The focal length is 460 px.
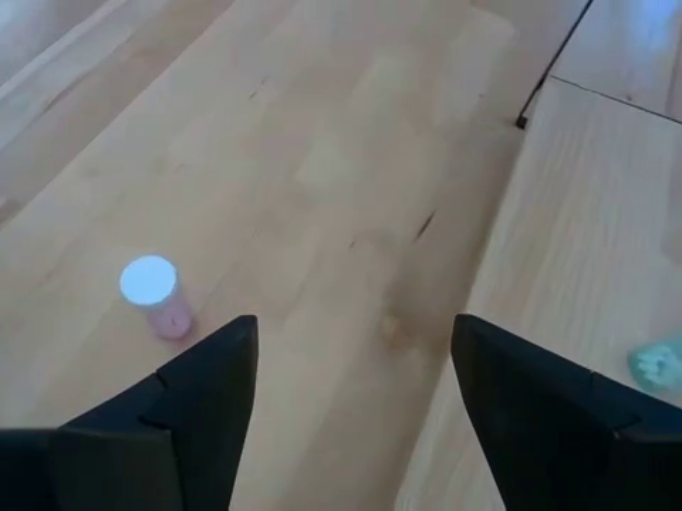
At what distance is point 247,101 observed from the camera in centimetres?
35.9

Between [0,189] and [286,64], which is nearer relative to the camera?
[0,189]

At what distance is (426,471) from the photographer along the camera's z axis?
8.13 inches

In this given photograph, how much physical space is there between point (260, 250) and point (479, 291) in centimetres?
13.7

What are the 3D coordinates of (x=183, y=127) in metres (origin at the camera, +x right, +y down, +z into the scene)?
(-0.119, -0.097, 0.340)

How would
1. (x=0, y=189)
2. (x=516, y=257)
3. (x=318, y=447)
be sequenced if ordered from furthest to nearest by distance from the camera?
1. (x=0, y=189)
2. (x=516, y=257)
3. (x=318, y=447)

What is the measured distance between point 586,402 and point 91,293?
27.8 cm

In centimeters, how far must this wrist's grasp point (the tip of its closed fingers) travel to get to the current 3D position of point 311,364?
16.6

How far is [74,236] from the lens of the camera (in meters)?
0.287

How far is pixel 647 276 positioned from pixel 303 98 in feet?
0.867

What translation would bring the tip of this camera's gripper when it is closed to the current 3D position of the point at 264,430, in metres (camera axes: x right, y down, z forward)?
(-0.045, 0.076, 0.138)

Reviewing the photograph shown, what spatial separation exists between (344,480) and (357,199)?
0.180m

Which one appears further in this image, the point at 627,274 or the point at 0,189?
the point at 0,189

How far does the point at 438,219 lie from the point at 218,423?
271 mm

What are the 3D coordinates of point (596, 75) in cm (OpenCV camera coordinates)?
(22.4, -15.9, 41.9)

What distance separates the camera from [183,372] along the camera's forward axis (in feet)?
0.241

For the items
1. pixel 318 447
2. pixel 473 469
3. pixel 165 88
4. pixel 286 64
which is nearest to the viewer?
pixel 473 469

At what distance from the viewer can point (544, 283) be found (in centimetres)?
26.1

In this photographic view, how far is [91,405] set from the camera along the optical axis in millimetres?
242

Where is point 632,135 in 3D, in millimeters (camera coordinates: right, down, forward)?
(197, -81, 322)

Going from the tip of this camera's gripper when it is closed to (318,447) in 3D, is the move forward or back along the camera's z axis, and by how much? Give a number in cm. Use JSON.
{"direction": "forward", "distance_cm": 13.7}

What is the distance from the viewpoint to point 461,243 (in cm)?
32.0

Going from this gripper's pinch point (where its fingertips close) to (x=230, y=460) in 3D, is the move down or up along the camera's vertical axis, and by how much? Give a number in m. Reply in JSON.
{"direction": "down", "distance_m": 0.018}

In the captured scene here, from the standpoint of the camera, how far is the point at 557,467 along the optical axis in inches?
2.72

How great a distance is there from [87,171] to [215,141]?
3.63 inches

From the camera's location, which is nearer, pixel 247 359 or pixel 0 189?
pixel 247 359

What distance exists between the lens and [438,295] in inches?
11.78
